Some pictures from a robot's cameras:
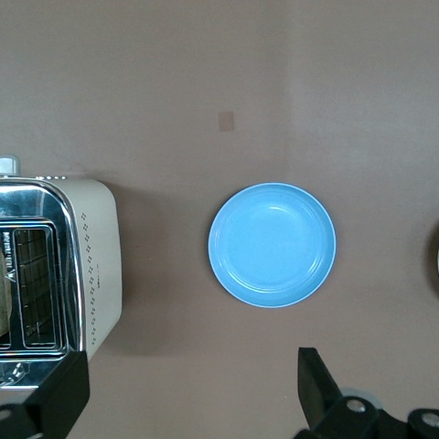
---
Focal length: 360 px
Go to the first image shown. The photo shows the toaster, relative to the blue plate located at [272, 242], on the left.
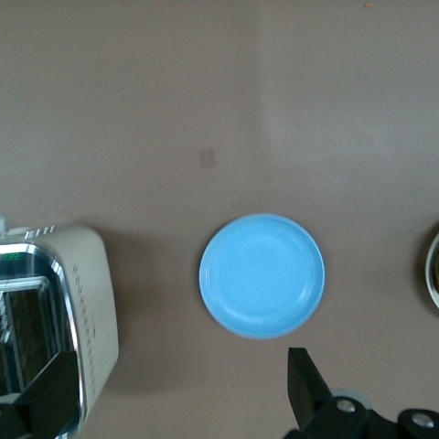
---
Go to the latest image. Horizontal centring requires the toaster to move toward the right.
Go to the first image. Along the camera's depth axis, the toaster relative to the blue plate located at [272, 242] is closer.
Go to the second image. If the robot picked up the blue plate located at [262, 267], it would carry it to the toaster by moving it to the left in the frame.
